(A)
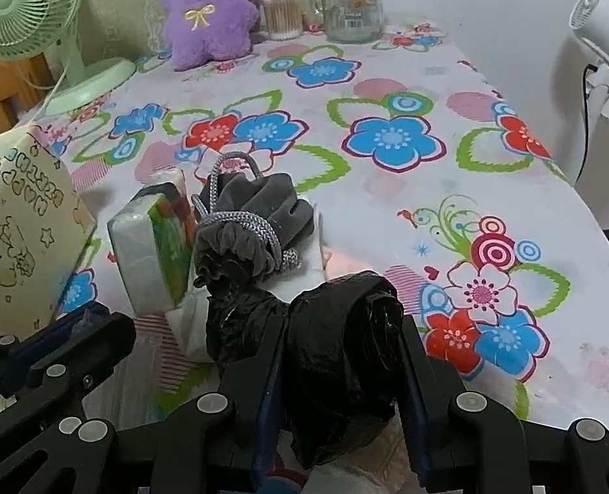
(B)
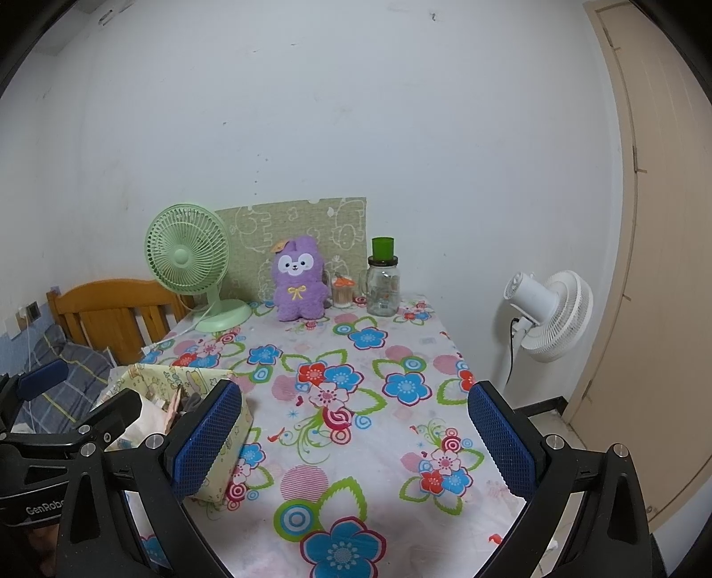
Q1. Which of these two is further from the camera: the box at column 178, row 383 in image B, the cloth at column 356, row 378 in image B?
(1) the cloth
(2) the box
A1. 1

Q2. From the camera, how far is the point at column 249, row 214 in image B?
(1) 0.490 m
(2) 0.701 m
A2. 2

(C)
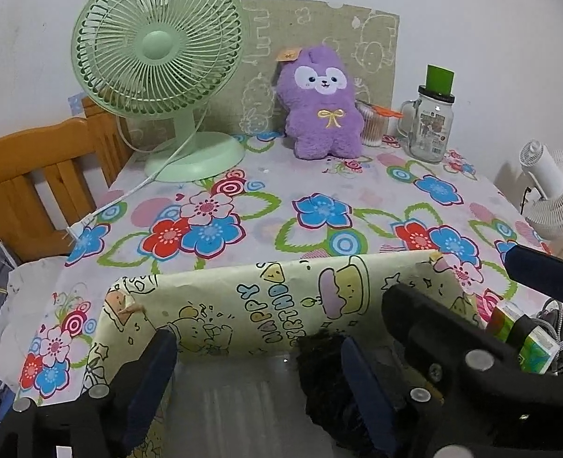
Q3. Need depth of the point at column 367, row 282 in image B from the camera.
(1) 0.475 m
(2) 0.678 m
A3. 2

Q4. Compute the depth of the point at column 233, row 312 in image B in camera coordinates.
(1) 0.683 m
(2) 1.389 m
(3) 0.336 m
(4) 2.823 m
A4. 1

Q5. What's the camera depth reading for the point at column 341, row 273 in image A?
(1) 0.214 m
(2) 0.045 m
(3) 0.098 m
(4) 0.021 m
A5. 1

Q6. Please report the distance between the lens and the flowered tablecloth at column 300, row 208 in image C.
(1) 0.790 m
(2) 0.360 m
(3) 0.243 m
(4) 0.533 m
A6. 2

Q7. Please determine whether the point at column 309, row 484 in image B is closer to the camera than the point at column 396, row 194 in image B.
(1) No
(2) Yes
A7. 2

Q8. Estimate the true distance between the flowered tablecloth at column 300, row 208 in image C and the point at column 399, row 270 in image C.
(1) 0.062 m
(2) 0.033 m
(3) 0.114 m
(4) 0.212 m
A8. 4

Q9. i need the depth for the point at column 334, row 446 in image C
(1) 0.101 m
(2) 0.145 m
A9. 2

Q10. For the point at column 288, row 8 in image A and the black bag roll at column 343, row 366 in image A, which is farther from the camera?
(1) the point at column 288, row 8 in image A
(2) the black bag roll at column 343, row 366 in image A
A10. 1

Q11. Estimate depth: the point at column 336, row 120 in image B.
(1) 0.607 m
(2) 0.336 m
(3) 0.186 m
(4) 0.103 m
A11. 1

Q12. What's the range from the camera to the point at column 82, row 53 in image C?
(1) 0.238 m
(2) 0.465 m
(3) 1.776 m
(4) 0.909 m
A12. 1

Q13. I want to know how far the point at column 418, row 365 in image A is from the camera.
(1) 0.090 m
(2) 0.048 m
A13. 1

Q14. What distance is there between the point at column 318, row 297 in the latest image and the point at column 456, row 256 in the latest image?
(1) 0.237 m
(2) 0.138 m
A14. 1

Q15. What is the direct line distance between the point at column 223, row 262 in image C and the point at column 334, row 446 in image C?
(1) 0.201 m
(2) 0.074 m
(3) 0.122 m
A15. 1

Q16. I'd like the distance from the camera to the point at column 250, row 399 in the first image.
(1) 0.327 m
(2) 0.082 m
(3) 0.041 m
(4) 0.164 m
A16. 2

